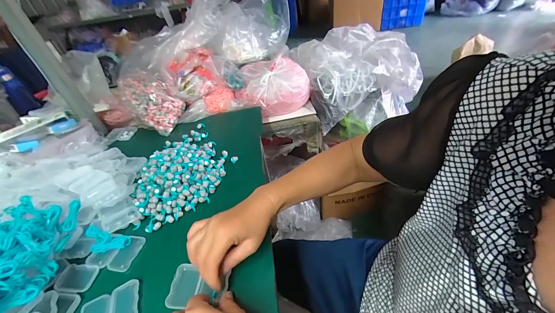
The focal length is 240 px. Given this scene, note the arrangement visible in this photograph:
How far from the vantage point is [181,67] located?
0.67 meters

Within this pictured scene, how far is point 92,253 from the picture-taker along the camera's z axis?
36.9 centimetres

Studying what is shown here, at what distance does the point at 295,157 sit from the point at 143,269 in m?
0.74

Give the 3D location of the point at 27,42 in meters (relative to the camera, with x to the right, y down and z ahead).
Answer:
(-0.550, -0.250, 0.523)

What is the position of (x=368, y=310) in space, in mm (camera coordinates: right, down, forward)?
(138, 231, 358)

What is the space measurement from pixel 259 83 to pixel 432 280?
63.7 centimetres

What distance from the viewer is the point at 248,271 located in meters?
0.33

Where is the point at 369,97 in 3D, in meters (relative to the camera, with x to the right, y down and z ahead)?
(0.338, -0.217, 0.872)

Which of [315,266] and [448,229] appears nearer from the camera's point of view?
[448,229]

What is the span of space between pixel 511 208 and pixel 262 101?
631 mm

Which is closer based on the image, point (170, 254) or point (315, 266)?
point (170, 254)

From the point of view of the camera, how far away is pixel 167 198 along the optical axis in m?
0.43

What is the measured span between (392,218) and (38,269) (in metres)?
1.25

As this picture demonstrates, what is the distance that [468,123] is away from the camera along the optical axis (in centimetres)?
22.5

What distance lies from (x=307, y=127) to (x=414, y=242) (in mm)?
550

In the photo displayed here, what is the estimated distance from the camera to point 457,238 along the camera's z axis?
0.23 m

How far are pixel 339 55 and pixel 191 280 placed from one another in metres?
0.81

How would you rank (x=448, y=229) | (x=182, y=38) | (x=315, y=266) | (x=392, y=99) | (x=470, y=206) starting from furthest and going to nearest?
1. (x=392, y=99)
2. (x=182, y=38)
3. (x=315, y=266)
4. (x=448, y=229)
5. (x=470, y=206)

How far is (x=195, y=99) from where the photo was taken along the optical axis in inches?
27.55

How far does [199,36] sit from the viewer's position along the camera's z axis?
732 millimetres

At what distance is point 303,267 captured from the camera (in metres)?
0.53

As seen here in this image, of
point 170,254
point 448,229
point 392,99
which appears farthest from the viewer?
point 392,99

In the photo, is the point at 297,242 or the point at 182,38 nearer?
the point at 297,242
